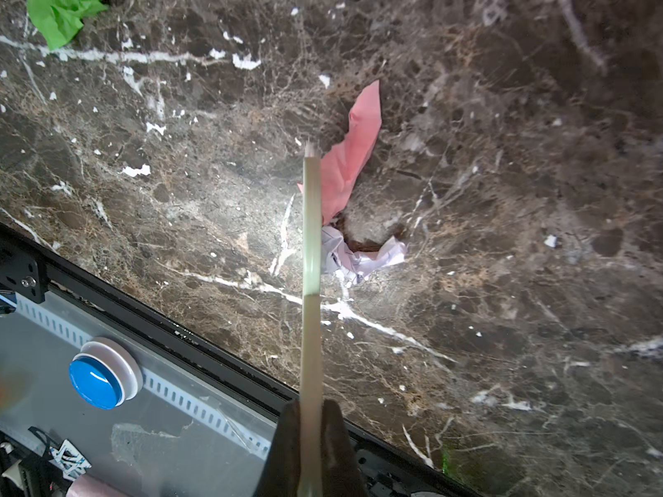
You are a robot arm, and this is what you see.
the point at <74, 227> distance to camera - 27.6 centimeters
the point at <259, 335> depth value - 27.4 centimeters
distance from camera to the point at <165, 437> - 36.7 centimeters
the point at <259, 295> distance to camera - 25.8 centimeters
proximity winner the point at <429, 265> vs the point at <168, 317> - the point at <429, 265>
